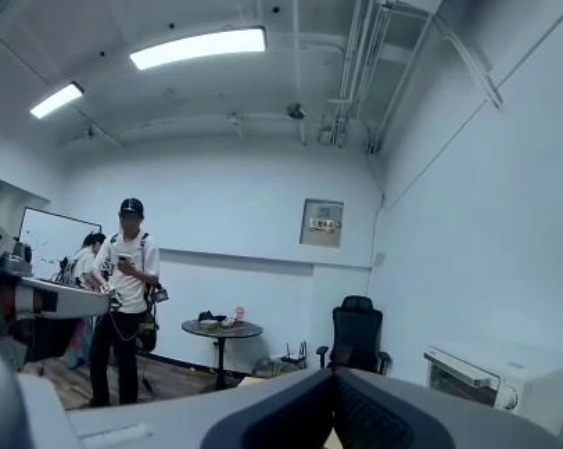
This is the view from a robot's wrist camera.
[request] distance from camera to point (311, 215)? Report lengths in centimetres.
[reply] 249.8 centimetres
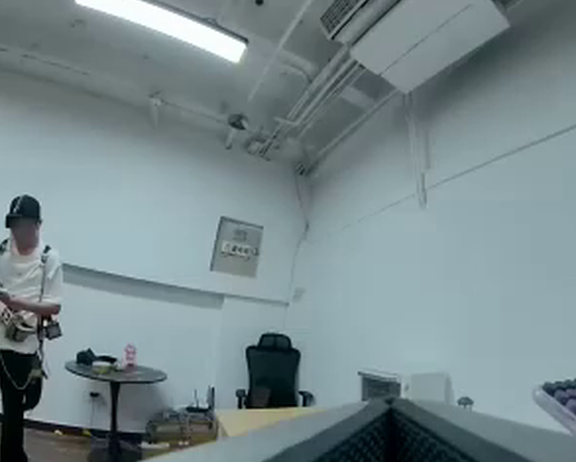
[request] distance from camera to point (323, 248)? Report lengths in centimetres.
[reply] 292.1 centimetres
